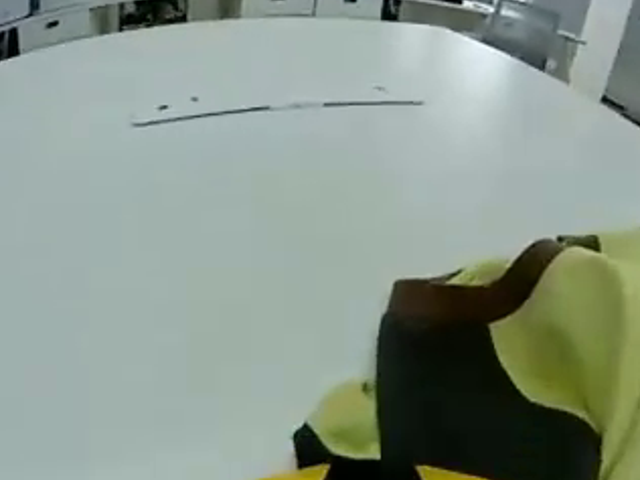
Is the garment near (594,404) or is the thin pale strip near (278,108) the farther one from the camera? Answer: the thin pale strip
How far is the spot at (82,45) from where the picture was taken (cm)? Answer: 68.9 cm
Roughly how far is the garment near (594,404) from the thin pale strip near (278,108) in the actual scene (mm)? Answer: 357 mm
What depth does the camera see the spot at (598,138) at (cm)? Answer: 44.5 cm
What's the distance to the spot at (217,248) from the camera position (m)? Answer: 0.235 m
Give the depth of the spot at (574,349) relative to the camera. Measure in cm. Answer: 12.8 cm
